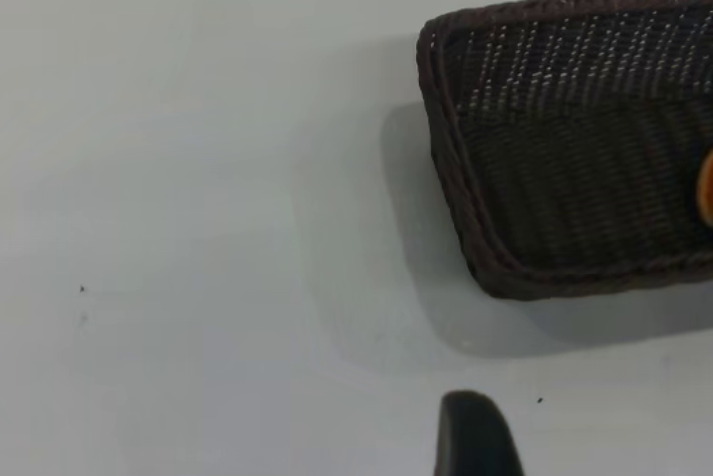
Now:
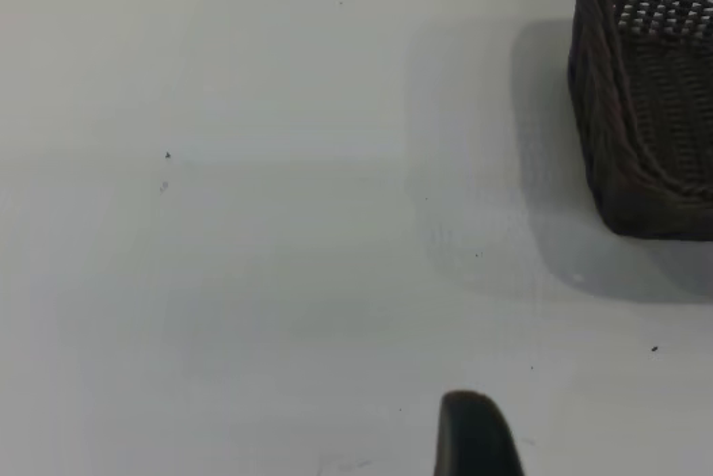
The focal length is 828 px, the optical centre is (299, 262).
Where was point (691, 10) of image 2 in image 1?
[531, 86]
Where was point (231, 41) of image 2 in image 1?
[124, 164]
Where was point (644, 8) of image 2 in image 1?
[489, 91]
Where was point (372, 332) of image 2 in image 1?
[293, 427]
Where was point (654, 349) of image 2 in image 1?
[539, 400]
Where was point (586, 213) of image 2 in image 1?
[466, 283]
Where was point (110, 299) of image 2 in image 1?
[46, 437]
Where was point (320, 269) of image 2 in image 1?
[238, 374]
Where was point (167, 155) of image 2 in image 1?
[80, 288]
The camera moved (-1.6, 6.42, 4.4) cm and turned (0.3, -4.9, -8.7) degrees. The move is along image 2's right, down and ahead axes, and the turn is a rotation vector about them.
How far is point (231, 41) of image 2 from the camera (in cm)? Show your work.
Same point in image 1: (124, 164)
Lens distortion: small
With the camera's turn undone = (124, 164) rotated by (-0.3, 4.9, 8.7) degrees = (213, 150)
Parallax in y = 150 − 41 = 109 px
Pixels from centre = 150 − 262 = -112 px
Depth = (focal length × move down − pixels from centre × move ahead) / parallax = (828 × 6.42 − (-112) × 4.4) / 109 = (5315.76 − (-492.8)) / 109 = 5808.56 / 109 = 53.3 cm
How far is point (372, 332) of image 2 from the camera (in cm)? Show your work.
Same point in image 1: (293, 427)
Lens distortion: small
With the camera's turn undone = (293, 427) rotated by (-0.3, 4.9, 8.7) degrees = (338, 434)
Parallax in y = 434 − 332 = 102 px
Pixels from centre = 434 − 262 = 172 px
Depth = (focal length × move down − pixels from centre × move ahead) / parallax = (828 × 6.42 − 172 × 4.4) / 102 = (5315.76 − 756.8) / 102 = 4558.96 / 102 = 44.7 cm
